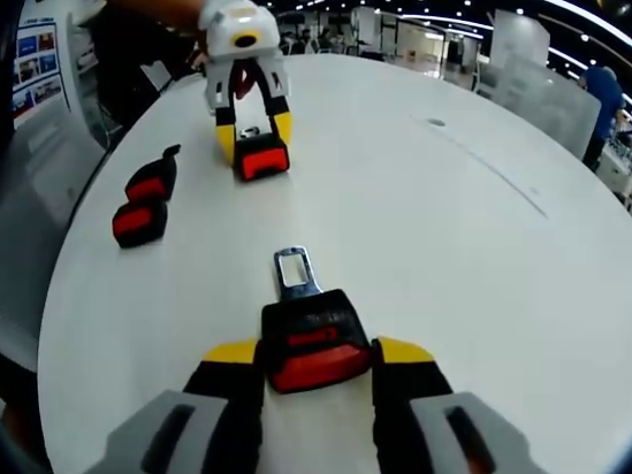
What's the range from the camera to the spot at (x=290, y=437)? 3.6 inches
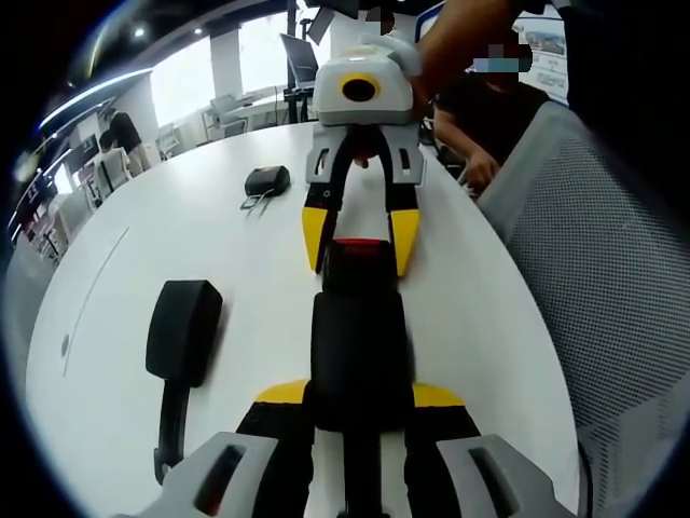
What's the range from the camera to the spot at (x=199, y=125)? 103.9 inches
